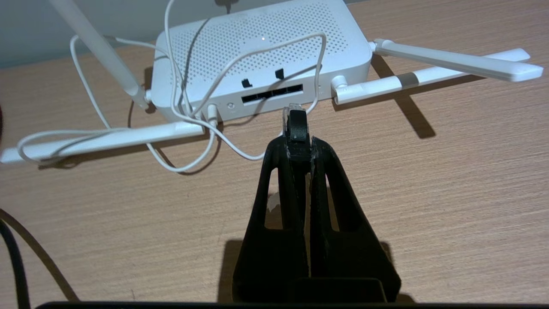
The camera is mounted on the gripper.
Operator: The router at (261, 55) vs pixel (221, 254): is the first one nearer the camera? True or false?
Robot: False
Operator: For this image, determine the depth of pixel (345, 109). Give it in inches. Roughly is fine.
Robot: Roughly 10 in
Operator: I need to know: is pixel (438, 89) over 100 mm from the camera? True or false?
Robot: True
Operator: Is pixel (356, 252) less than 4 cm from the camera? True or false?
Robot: False
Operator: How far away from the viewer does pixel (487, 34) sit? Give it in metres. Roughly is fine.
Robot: Roughly 0.28 m
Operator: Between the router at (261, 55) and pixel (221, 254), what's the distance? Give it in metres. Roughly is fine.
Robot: Roughly 0.18 m
